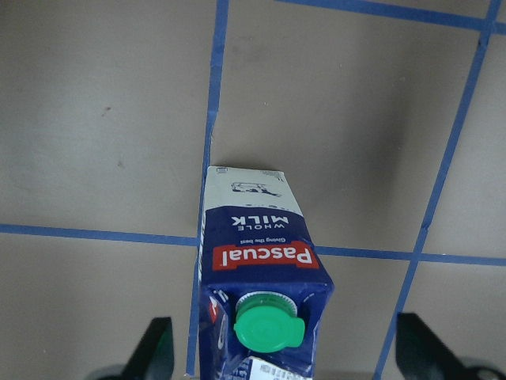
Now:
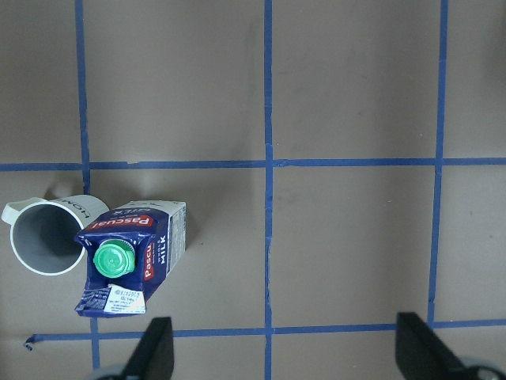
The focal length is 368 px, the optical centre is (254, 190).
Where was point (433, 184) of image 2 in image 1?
[469, 62]
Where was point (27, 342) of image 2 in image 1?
out of view
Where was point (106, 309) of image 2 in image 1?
out of view
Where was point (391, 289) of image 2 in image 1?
[376, 206]
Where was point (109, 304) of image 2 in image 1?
out of view
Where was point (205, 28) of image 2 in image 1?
out of view
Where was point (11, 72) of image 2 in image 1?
out of view
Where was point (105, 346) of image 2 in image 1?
out of view
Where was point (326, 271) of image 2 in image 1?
[291, 172]
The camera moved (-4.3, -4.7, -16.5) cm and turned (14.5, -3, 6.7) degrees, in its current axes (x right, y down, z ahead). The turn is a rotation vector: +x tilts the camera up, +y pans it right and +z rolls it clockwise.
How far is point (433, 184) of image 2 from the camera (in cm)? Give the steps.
In image 1: (469, 62)
Lens distortion: small
With the camera's turn undone = (469, 62) rotated by (-14.5, 3, -6.7) degrees = (471, 133)
Disparity in y = 133 − 184 = -51 px
Pixels from centre = 133 − 190 = -57 px
Depth = (focal length × move down − pixels from centre × move ahead) ÷ disparity = (368 × (-4.7) − (-57) × (-16.5)) ÷ (-51) = (-1729.6 − 940.5) ÷ (-51) = -2670.1 ÷ (-51) = 52.4 cm
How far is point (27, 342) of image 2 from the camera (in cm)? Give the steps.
In image 1: out of view, so can't triangulate
Estimated depth ≈ 51.1 cm
